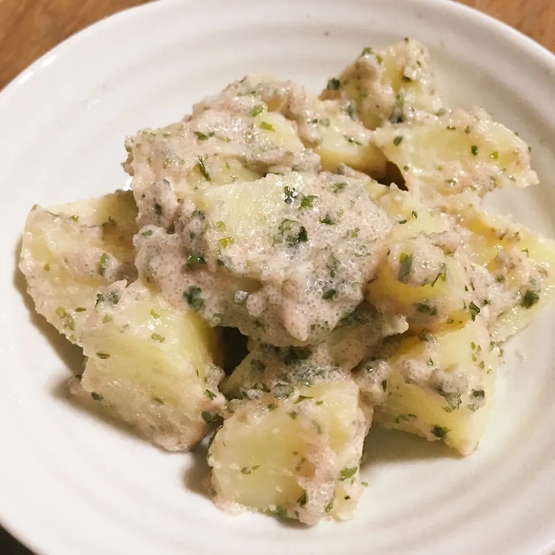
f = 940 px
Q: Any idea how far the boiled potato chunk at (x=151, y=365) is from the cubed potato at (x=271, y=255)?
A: Approximately 3.1 cm
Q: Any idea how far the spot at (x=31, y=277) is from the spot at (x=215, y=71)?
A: Approximately 7.8 cm
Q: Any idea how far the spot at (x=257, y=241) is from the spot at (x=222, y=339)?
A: Approximately 2.6 cm
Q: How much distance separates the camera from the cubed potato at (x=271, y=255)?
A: Approximately 18.3 cm
